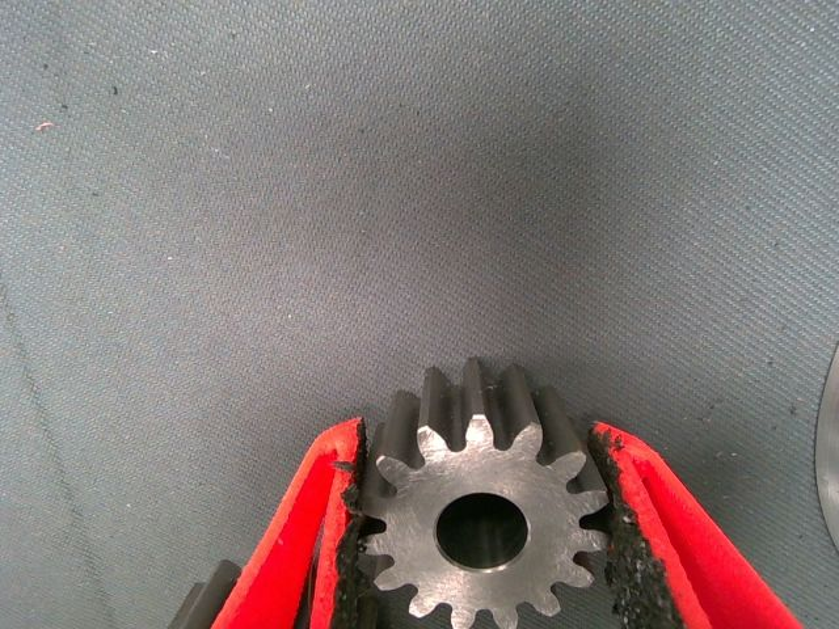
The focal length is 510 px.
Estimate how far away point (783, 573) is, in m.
0.114
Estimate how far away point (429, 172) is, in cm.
9.2
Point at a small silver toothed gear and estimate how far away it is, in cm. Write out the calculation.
Location: (481, 478)
Edge pixels: (362, 494), (606, 494)
Size in pixels = 606 - 362 = 244 px
Physical size ≈ 3.7 cm
Distance from the camera = focal length × physical size / size in pixels = 510 × 3.7 / 244 = 7.7 cm
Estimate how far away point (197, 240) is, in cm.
9.8
